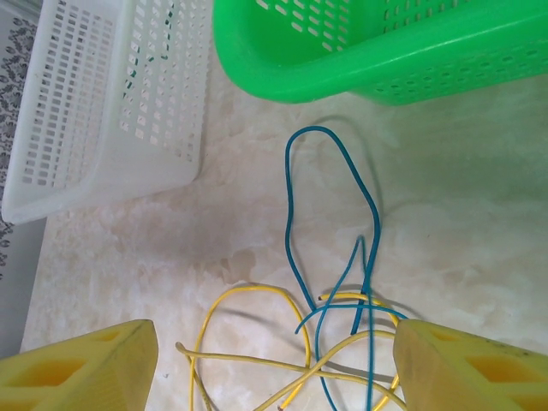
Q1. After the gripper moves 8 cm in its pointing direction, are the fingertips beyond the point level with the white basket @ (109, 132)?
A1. no

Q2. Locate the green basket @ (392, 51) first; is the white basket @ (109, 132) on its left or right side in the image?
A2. left

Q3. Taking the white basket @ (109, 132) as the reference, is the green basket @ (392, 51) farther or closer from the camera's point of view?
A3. closer

